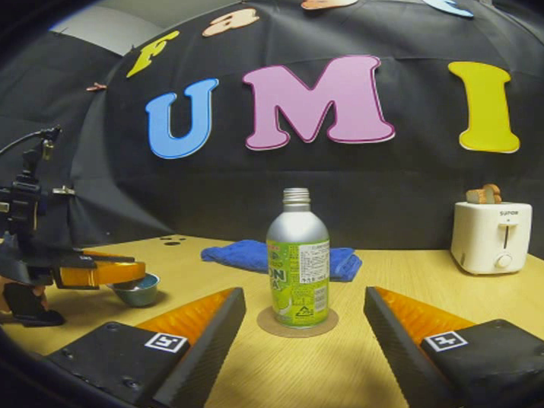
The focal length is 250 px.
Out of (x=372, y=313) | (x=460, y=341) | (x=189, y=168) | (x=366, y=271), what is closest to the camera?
(x=460, y=341)

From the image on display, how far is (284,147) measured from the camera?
0.591 metres

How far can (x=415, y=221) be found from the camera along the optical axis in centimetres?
52.1

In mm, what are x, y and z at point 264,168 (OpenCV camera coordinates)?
(-21, -104, 626)

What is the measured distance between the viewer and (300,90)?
538 millimetres

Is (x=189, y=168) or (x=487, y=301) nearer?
(x=487, y=301)

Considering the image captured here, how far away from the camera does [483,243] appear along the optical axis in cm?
30.6

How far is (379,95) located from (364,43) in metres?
0.174

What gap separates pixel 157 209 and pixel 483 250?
0.947 metres

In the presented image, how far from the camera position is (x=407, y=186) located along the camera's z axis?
504 mm

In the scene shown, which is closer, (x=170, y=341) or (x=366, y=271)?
(x=170, y=341)

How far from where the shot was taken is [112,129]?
31.98 inches

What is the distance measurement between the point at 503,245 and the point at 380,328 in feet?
1.272

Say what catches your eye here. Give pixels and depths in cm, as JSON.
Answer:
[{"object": "bench", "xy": [303, 388], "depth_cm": 15.0}]

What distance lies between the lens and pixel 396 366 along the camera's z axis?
0.244 feet

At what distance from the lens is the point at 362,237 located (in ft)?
1.932

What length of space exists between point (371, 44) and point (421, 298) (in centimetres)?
63.7

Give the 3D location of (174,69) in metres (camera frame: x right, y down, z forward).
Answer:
(-0.353, -0.514, 0.666)
